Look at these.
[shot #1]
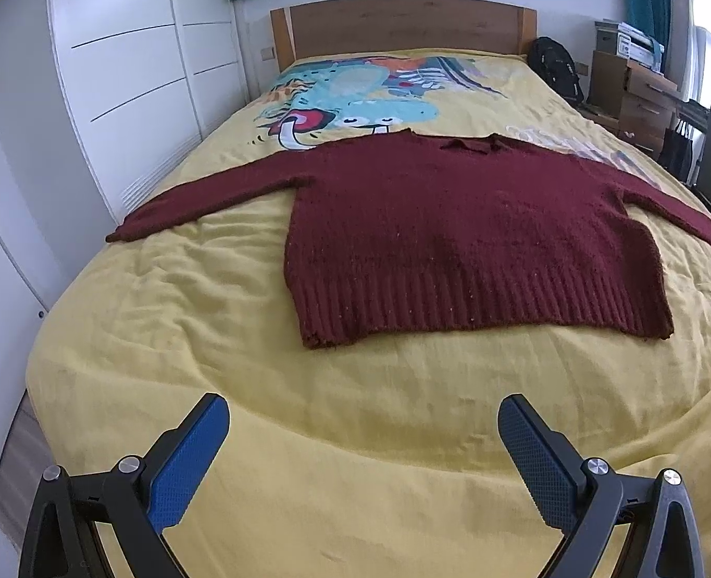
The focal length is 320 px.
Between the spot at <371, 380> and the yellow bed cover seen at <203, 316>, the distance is 0.193 m.
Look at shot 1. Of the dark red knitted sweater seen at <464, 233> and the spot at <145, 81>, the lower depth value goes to the dark red knitted sweater seen at <464, 233>.
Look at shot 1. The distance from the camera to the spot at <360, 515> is 0.165 m.
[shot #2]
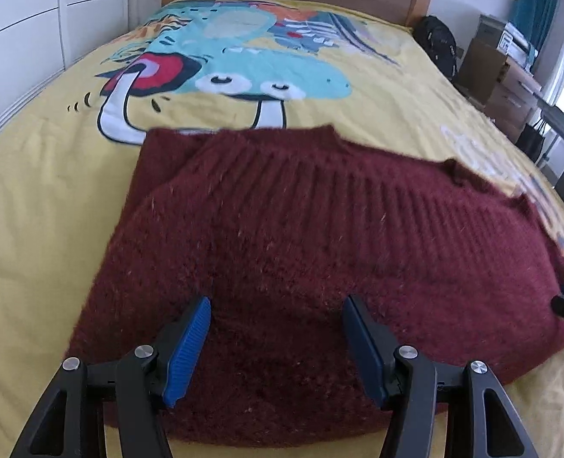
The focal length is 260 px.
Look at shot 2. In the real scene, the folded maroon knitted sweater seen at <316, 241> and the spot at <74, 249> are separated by 0.183 m, point to point.
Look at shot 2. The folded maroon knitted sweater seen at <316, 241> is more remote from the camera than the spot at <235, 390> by 0.047 m.
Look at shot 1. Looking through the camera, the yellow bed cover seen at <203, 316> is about 0.312 m away.
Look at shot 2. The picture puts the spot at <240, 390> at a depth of 0.102 m.
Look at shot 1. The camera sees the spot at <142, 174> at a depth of 0.944 m.
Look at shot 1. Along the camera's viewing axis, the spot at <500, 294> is 0.263 m out.
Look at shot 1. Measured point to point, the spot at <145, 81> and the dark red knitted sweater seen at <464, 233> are 1.307 m apart.
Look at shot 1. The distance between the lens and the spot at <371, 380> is 0.239 m.
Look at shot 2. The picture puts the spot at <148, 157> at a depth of 0.182 m.
